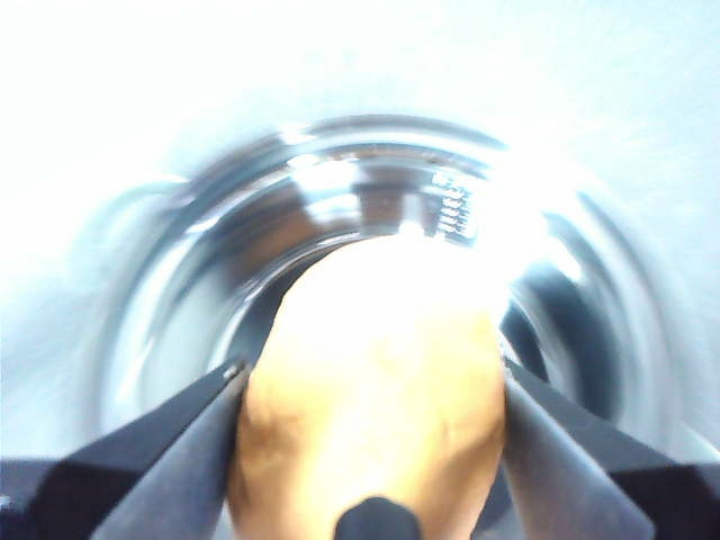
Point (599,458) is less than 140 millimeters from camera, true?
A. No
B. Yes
B

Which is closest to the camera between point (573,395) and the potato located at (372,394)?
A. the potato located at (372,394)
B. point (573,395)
A

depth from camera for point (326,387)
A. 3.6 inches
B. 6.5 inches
A

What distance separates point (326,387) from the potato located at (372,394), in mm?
9 millimeters.

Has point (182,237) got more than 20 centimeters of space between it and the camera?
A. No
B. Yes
B

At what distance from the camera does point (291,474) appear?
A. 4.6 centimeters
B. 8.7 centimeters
B

